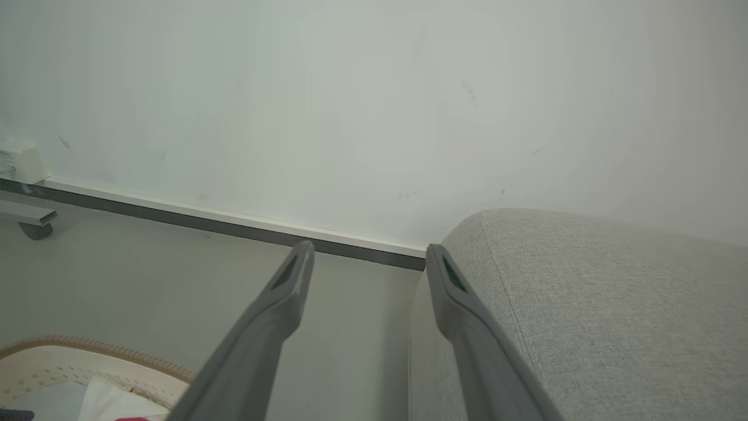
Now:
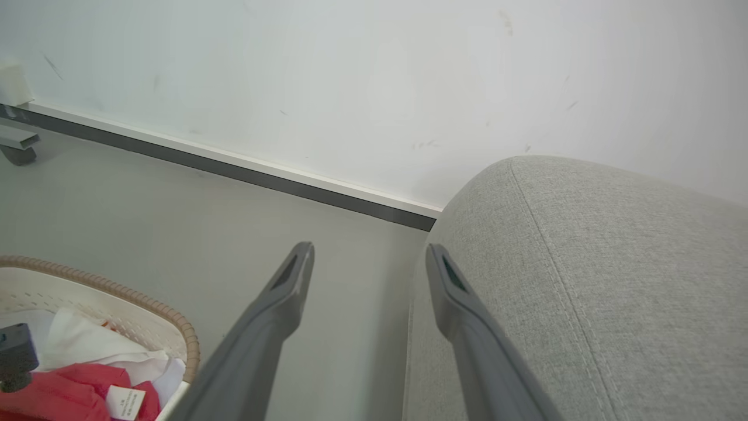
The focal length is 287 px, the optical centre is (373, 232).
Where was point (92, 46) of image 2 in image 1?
[105, 129]
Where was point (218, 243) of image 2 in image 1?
[225, 300]
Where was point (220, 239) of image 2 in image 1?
[227, 296]
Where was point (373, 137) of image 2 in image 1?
[362, 192]
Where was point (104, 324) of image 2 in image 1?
[130, 390]
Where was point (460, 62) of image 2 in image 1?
[431, 125]
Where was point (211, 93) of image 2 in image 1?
[215, 164]
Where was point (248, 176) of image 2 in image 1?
[250, 233]
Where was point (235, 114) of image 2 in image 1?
[236, 181]
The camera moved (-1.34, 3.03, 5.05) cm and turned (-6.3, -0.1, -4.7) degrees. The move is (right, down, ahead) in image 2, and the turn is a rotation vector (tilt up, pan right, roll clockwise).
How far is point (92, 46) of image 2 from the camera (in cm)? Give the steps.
Same point in image 1: (105, 129)
Lens distortion: too large to triangulate
Depth by eye ≈ 54.5 cm
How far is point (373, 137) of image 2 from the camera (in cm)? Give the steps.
Same point in image 1: (362, 192)
Lens distortion: small
With the camera's turn undone = (362, 192) rotated by (6.3, 0.1, 4.7) degrees = (367, 158)
Shift in y = 158 − 137 = 21 px
Pixels from centre = 158 − 232 = -74 px
Depth = (focal length × move down − pixels from centre × move ahead) / shift = (287 × 3.03 − (-74) × 5.05) / 21 = (869.61 − (-373.7)) / 21 = 1243.31 / 21 = 59.2 cm
